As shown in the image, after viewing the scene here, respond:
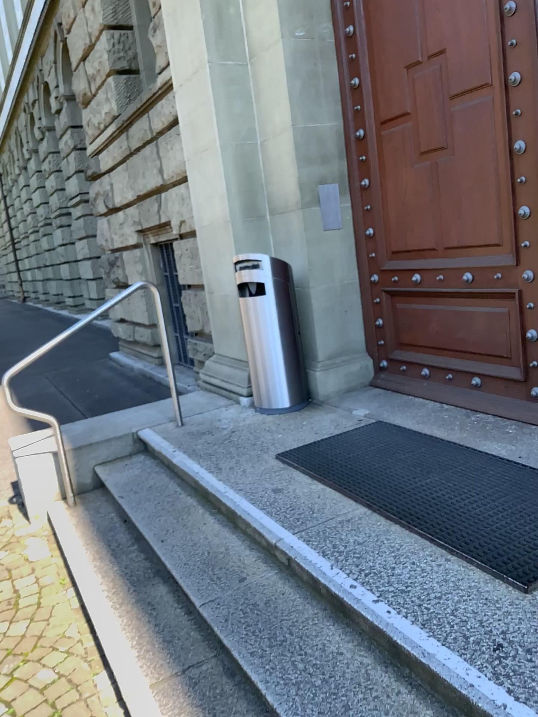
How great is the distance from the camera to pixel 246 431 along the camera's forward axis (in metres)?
3.66

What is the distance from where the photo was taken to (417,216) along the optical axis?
3.54 metres

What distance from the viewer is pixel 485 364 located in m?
3.30

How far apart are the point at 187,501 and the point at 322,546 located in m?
1.07

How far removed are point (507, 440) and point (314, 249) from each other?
1745 millimetres

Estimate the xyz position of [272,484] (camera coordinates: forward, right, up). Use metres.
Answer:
(2.81, 0.02, -0.63)

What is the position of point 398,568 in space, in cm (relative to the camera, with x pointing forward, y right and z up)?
(198, 43, -72)

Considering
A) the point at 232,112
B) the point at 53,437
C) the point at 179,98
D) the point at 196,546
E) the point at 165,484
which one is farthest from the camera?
the point at 179,98

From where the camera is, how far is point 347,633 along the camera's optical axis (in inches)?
75.5

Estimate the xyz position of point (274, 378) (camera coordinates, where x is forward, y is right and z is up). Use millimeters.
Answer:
(3857, 44, -176)

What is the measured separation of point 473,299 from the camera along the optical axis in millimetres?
3289

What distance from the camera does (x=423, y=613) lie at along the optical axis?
5.70ft

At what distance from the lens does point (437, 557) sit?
2.01 meters

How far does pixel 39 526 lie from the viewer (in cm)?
371

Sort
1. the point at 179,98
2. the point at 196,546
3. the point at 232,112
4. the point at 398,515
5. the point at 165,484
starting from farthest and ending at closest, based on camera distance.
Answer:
the point at 179,98, the point at 232,112, the point at 165,484, the point at 196,546, the point at 398,515

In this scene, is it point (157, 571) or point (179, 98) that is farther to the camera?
point (179, 98)

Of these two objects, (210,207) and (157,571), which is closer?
(157,571)

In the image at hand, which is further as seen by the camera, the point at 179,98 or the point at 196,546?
the point at 179,98

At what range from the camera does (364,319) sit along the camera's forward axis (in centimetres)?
412

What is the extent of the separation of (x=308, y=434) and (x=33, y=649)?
172 cm

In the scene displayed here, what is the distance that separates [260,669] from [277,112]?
331 cm

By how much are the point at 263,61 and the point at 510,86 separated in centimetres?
172

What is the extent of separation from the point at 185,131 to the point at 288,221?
1.11m
